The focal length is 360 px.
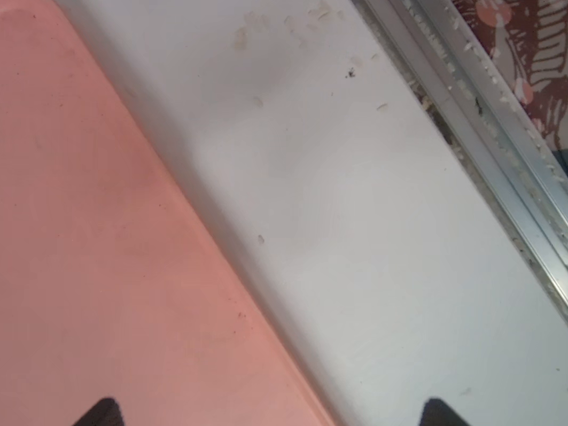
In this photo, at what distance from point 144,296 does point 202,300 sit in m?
0.030

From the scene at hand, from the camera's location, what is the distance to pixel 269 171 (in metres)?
0.182

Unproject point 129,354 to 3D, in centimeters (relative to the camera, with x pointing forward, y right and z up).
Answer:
(18.2, -8.0, -6.8)

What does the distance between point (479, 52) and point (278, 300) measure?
0.182 meters

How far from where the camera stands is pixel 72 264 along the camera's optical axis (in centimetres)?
18.1

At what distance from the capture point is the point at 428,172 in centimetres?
18.3

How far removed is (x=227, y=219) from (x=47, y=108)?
0.107m

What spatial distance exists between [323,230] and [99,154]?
120 millimetres

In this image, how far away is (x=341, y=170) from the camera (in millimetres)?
182

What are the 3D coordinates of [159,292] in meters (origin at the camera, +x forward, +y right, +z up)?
(0.182, -0.064, -0.038)

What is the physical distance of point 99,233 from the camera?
18.1 centimetres

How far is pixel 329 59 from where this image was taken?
181mm

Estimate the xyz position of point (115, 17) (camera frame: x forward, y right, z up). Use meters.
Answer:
(0.179, -0.086, 0.093)

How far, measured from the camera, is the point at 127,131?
0.180m

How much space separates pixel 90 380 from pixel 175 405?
46 millimetres

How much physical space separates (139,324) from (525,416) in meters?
0.199

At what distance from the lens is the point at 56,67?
0.588 feet

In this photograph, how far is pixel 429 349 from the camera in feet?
0.605
